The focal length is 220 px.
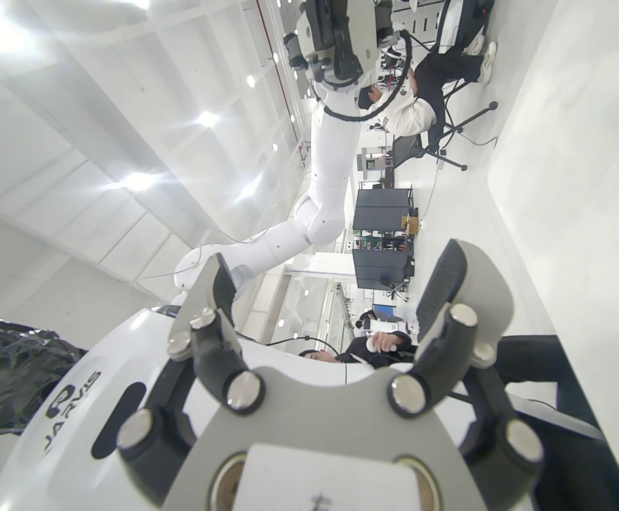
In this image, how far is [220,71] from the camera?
13.157 ft

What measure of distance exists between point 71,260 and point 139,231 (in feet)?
2.870

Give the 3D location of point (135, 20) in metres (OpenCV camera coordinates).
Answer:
(-2.671, -3.022, 2.963)

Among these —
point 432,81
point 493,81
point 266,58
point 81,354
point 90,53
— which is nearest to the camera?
point 81,354

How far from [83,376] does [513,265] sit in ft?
6.284

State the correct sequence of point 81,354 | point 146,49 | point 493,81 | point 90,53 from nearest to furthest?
1. point 81,354
2. point 493,81
3. point 90,53
4. point 146,49

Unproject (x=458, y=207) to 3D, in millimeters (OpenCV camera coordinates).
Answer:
(1477, -353, 2438)

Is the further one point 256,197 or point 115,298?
point 256,197

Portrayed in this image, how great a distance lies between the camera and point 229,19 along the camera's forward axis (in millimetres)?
3967

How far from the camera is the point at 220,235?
172.95 inches

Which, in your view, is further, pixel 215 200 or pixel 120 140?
pixel 215 200

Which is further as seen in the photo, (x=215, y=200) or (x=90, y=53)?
(x=215, y=200)

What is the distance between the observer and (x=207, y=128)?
3.912 m

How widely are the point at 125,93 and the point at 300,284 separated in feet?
15.424

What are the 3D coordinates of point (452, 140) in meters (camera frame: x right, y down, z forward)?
(1.594, -1.256, 2.746)

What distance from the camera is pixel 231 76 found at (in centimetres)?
417.6

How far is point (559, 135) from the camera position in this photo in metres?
0.229

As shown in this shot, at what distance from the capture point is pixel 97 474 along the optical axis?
229 mm

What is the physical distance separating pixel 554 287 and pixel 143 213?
4811 mm

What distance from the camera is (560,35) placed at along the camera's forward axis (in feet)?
0.761

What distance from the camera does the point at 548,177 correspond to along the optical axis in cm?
23.9

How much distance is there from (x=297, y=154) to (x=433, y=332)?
21.318 ft

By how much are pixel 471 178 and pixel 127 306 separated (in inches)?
213.59
